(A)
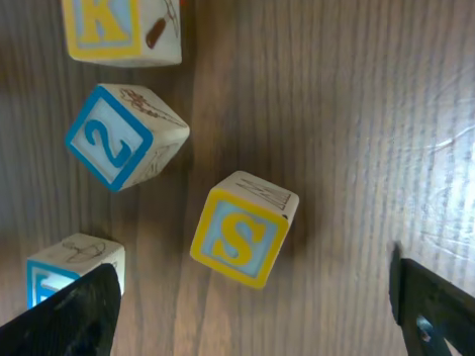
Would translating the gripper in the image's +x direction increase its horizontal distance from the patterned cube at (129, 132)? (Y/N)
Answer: Y.
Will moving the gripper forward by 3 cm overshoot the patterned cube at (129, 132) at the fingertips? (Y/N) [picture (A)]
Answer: N.
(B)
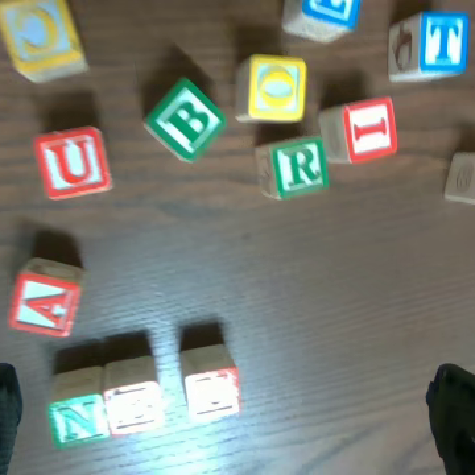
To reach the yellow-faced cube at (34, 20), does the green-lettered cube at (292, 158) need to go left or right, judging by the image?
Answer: Left.
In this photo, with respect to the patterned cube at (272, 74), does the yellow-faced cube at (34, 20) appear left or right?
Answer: Left.
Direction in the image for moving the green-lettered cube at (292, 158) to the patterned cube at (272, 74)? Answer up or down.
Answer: Up.
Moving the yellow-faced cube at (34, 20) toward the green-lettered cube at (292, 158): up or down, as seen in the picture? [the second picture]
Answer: Down.
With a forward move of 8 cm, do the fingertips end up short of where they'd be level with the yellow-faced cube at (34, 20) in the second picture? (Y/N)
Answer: Y.
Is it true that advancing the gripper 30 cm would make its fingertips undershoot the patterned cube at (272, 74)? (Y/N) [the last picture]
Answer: N.
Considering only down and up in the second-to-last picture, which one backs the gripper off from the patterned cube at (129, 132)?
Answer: Down.
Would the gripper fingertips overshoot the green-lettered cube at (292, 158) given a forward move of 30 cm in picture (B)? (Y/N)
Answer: Y.
